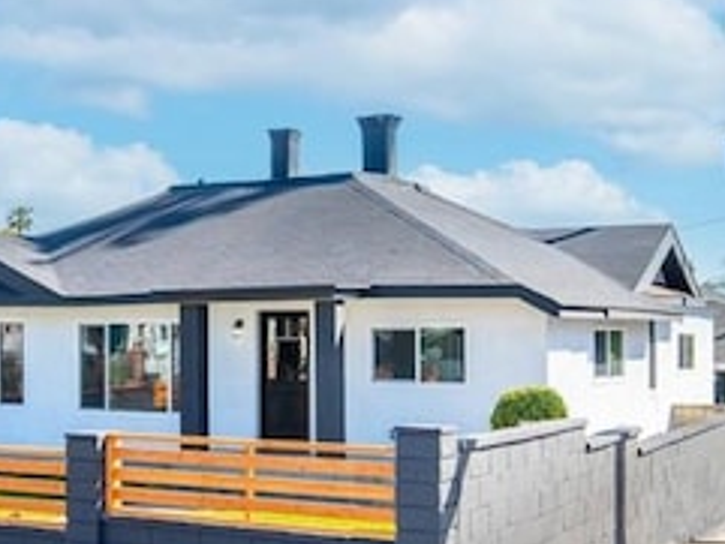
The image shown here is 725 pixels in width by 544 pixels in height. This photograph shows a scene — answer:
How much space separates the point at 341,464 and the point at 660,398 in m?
19.5

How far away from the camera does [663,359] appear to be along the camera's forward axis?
29164mm

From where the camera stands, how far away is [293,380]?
22809mm

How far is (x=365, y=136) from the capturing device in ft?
94.2

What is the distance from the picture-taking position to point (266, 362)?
22.9 meters

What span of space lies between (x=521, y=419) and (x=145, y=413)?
650 cm

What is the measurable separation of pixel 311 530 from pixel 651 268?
19.0m

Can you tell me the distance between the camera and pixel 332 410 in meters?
22.3

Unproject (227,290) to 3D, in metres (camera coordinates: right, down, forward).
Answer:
(-2.12, 0.28, 22.18)

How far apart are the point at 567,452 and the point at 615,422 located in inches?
537

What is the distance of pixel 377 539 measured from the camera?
9.89 meters

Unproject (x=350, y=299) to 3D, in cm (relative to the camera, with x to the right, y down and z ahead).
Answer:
(-20, 42, 2200)

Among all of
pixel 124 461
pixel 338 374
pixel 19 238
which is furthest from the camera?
pixel 19 238

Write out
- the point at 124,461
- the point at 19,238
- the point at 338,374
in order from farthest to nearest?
the point at 19,238
the point at 338,374
the point at 124,461

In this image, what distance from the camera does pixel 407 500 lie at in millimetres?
9633

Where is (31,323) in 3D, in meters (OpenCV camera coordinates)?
(-5.77, 0.89, 24.22)

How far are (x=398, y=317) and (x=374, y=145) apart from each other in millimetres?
6968

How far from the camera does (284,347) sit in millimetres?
22900

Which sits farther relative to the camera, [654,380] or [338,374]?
[654,380]

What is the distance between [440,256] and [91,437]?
486 inches

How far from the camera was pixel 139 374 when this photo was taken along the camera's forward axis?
23.6m

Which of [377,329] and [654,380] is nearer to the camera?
[377,329]
